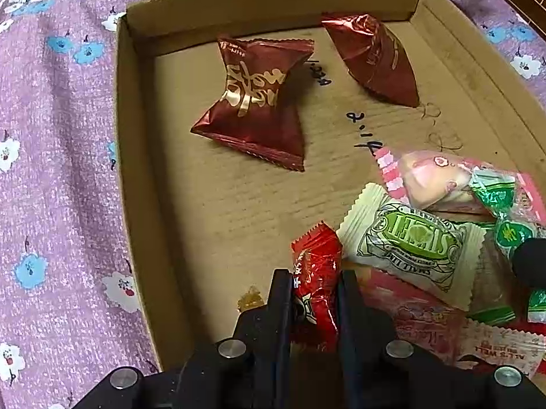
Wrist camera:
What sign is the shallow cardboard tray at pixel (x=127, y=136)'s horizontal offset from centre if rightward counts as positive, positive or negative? Negative.
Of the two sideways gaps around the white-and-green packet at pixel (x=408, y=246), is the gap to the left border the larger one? Yes.
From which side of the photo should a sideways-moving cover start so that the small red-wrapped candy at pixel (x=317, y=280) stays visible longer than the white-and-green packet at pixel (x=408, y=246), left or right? Right.
